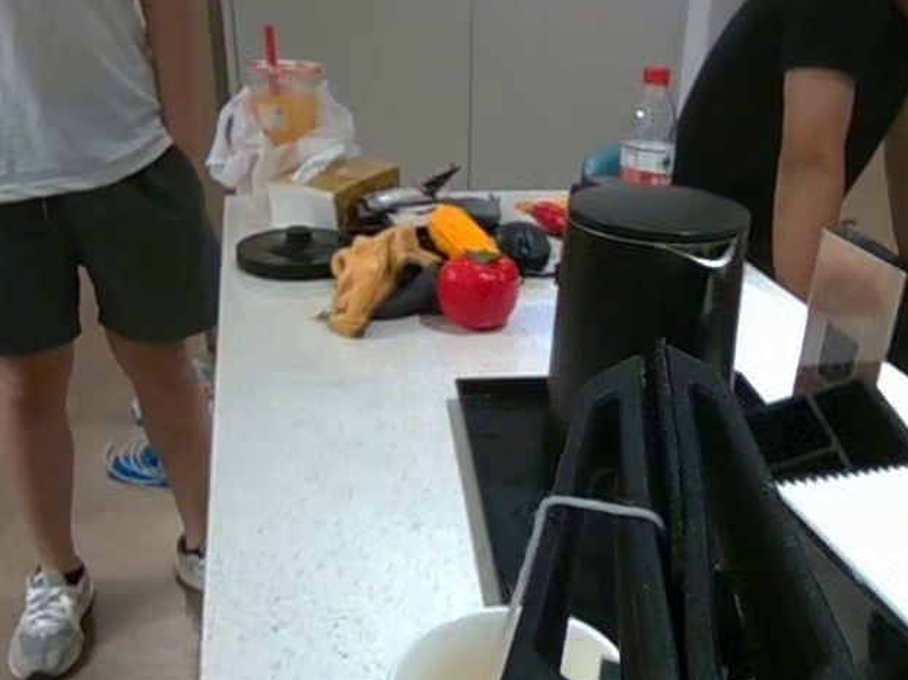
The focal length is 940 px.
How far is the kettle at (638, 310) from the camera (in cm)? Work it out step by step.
Real span ≈ 11.4 cm
Endpoints: (556, 301), (736, 322)
Span in the image = sqrt((736 - 556)^2 + (322 - 301)^2) = 181 px
Depth = focal length * real span / span in the image = 940 * 11.4 / 181 = 59.2 cm
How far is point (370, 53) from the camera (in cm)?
214.6
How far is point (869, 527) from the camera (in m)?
0.345
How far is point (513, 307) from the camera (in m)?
0.898
